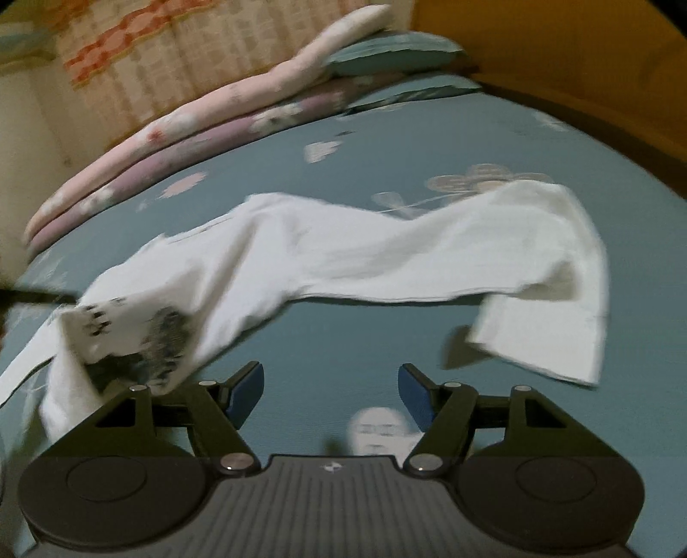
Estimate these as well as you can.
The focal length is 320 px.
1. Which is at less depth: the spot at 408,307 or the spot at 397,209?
The spot at 408,307.
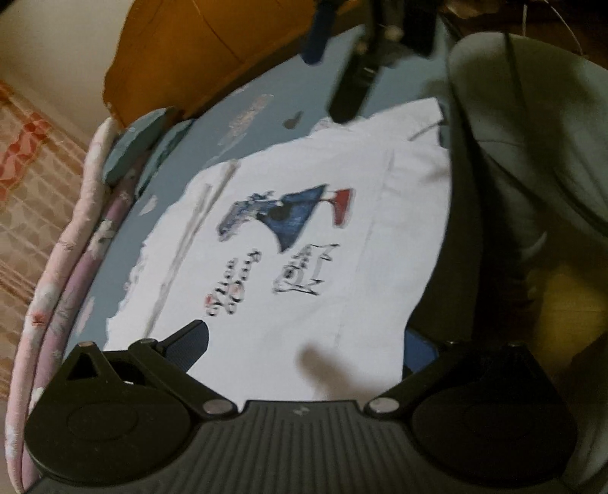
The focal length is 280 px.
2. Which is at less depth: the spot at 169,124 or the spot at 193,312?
The spot at 193,312.
